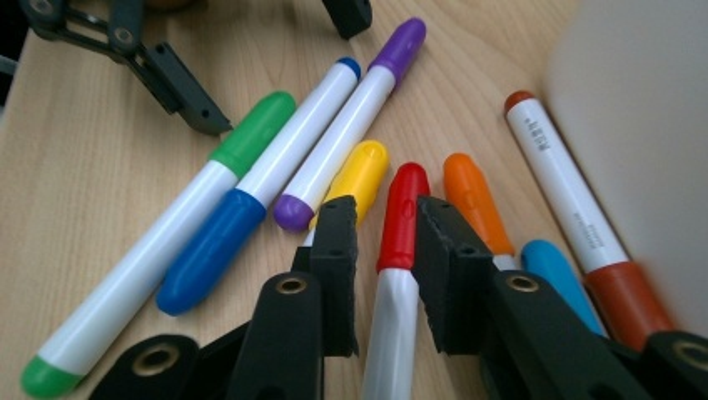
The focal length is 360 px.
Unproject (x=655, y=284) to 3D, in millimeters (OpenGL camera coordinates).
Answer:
(103, -29, -123)

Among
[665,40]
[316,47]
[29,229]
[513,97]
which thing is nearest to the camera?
[665,40]

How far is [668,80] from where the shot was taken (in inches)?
4.38

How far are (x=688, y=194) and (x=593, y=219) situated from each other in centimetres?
3.0

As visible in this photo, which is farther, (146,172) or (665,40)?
(146,172)

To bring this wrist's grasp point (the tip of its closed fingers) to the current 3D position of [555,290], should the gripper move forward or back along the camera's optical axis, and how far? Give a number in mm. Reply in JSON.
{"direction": "back", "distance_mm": 46}

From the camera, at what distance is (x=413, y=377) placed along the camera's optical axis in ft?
0.392

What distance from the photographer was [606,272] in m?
0.127

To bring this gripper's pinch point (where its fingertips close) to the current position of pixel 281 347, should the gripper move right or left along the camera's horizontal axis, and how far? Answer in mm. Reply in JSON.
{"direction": "left", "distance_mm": 20}

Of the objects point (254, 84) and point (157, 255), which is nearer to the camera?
point (157, 255)

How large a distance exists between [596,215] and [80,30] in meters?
0.199

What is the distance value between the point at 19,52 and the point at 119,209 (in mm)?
182

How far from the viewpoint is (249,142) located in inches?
5.72

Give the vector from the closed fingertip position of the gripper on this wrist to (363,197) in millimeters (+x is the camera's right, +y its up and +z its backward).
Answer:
(-5, 8, -25)

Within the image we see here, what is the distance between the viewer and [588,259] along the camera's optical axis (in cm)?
13.3

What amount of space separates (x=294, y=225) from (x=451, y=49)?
5.53 inches

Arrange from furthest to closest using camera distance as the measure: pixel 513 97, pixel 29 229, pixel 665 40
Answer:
pixel 513 97 > pixel 29 229 > pixel 665 40

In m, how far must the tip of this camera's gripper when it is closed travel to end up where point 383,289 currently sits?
0.025

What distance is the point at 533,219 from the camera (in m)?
0.151

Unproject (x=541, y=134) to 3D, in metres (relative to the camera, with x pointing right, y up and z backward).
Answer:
(0.081, 0.029, -0.156)

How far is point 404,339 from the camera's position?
11.3 centimetres

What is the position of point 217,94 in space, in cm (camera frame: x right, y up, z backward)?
(-6.7, 5.2, -17.8)

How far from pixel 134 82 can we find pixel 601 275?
220 millimetres

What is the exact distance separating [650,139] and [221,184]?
0.492 feet

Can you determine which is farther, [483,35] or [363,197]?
[483,35]

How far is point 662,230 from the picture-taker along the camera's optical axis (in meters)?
0.119

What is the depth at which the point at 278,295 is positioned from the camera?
0.066 m
